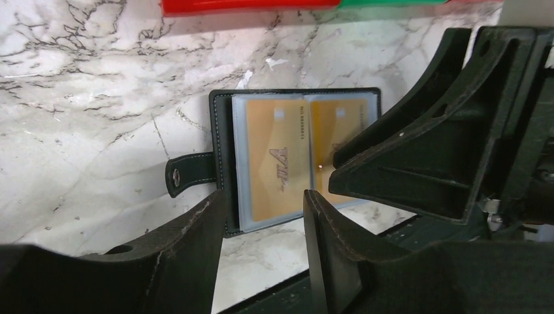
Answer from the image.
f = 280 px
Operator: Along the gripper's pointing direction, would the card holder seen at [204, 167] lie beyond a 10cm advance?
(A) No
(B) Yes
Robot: A
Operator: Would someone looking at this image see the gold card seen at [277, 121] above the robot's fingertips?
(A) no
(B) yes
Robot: B
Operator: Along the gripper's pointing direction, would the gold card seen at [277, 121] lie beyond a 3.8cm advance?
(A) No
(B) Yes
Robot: B
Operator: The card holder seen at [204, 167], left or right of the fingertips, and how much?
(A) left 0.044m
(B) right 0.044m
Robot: A
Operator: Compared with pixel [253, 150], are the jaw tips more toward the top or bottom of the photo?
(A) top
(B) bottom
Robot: B
